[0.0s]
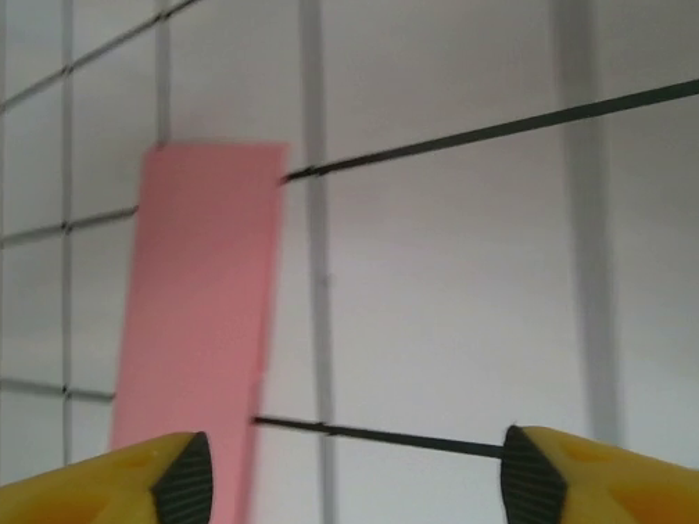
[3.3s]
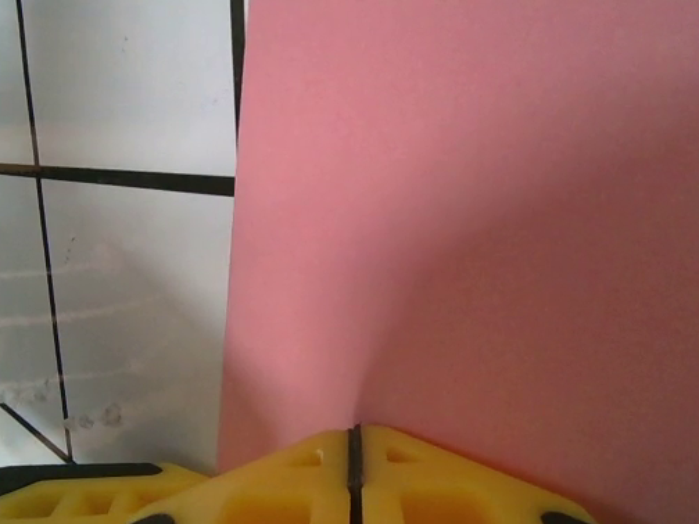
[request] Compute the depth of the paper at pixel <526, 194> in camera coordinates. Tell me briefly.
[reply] Roughly 7.0 cm.
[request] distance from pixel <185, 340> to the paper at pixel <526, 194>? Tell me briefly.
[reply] roughly 8.9 cm
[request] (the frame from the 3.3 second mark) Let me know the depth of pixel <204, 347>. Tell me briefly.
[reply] 12.3 cm or so.
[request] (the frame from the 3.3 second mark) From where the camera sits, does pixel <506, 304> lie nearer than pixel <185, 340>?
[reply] yep
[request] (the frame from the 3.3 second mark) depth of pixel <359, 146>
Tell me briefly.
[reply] 8.6 cm or so.
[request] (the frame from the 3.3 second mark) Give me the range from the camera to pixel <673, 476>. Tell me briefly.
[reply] 6.4 cm from the camera.
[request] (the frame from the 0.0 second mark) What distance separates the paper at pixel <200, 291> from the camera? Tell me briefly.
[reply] Estimated at 25.5 cm.
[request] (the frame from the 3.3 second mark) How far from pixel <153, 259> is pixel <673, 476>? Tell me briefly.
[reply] They're about 11.2 cm apart.
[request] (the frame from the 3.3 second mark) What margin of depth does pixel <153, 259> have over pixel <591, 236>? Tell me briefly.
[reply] 6.6 cm farther.
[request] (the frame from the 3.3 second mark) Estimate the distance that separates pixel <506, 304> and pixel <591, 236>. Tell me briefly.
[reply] About 1.5 cm.
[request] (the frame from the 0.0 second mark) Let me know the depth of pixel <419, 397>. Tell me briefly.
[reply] 18.6 cm from the camera.
